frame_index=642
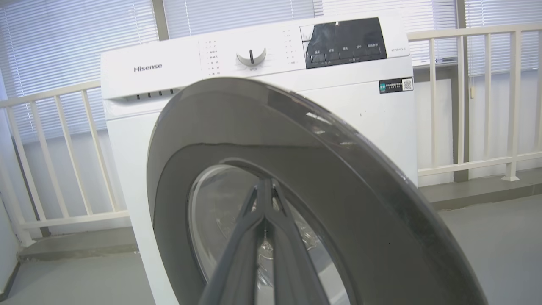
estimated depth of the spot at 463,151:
50.5 inches
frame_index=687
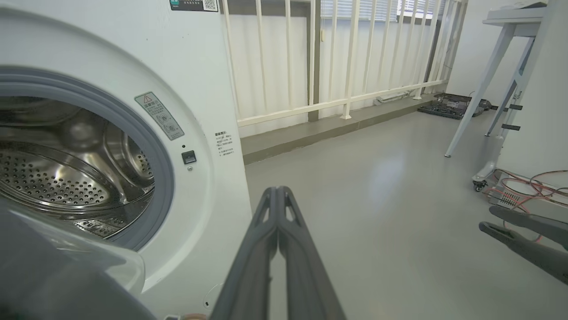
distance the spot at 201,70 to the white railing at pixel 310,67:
51.1 inches
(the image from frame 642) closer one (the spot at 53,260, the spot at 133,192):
The spot at 133,192
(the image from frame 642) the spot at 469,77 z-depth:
47.1 inches
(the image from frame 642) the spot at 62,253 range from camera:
47.0 inches
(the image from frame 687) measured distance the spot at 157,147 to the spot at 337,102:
60.6 inches
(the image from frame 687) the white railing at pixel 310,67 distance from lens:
58.8 inches
